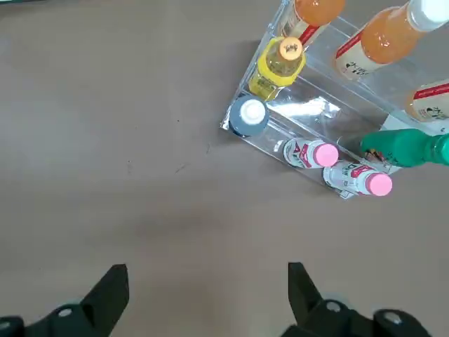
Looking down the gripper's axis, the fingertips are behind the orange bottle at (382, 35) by 18.5 centimeters.
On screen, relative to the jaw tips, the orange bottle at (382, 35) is higher.
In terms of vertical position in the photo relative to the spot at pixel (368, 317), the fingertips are further up.
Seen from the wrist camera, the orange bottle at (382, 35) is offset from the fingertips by 19.2 centimeters right.
